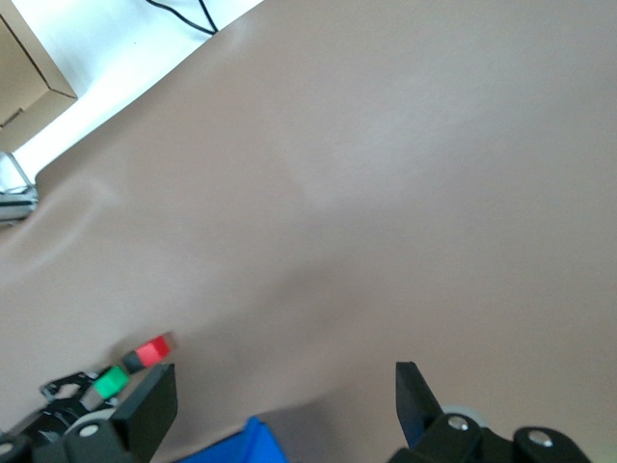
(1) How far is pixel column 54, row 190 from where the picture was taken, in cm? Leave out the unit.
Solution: 67.4
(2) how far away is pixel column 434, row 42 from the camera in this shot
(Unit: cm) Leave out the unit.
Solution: 57.0
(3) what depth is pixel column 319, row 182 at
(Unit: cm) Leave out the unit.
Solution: 61.8
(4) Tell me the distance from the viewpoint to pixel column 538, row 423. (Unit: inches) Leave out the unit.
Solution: 24.6
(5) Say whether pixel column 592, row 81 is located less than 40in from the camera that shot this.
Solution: Yes
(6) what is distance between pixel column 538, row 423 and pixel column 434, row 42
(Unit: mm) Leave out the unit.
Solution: 648
